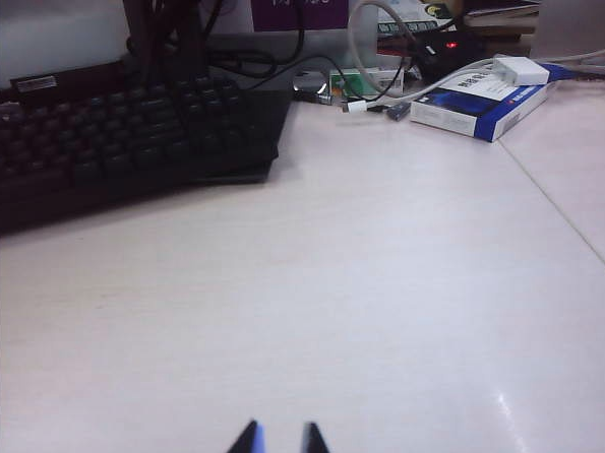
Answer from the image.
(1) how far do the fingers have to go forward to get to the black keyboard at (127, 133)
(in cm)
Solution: About 33.2 centimeters.
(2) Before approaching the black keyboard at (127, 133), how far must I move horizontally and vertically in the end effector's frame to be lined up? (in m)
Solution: You'd move 0.167 meters to the left and 0.031 meters down.
